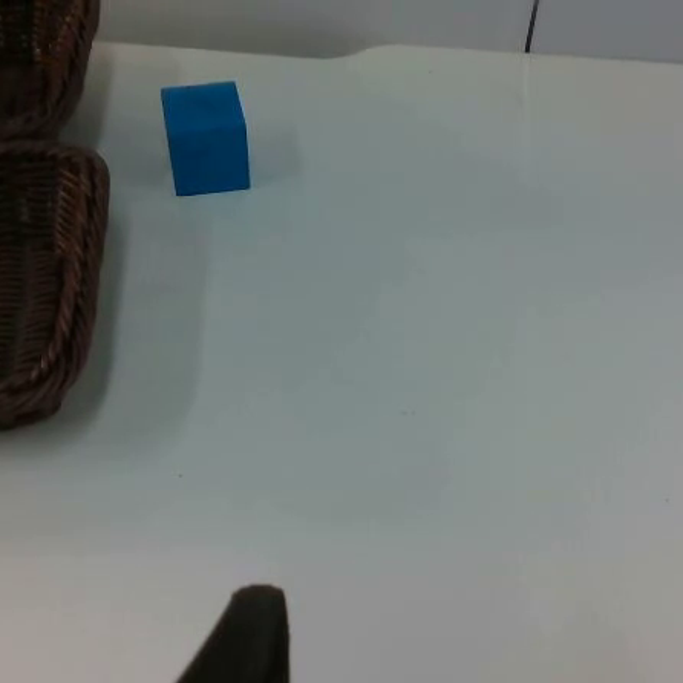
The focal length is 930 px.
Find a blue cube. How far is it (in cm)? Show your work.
Position in the image: (205, 138)
Opposite edges: (200, 85), (212, 191)
Span in pixels = √((212 - 200)² + (191 - 85)²) = 107 px
Real span ≈ 6.7 cm
Depth = focal length · real span / span in pixels = 930 · 6.7 / 107 = 58.2 cm
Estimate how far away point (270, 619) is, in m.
0.102
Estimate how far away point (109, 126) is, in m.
0.661
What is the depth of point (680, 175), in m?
0.634
